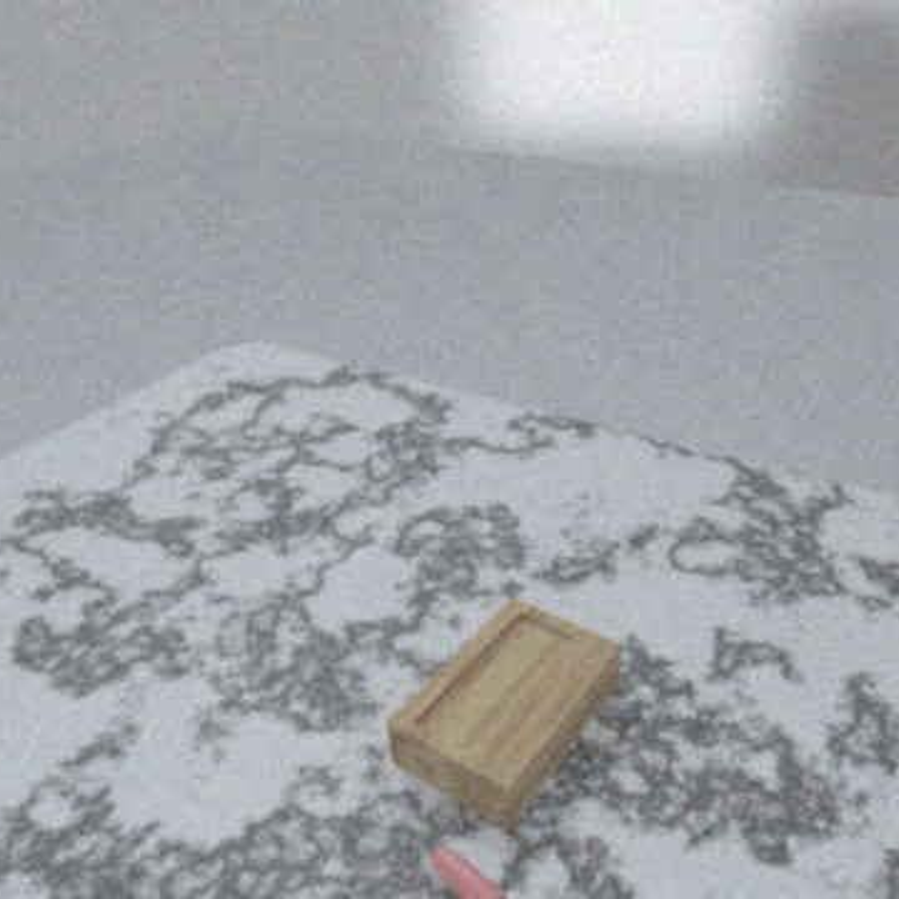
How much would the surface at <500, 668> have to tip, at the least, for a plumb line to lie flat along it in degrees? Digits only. 90
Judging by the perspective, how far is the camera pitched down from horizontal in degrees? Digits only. 31
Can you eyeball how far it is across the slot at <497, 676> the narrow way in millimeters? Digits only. 29
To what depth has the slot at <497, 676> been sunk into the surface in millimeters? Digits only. 4
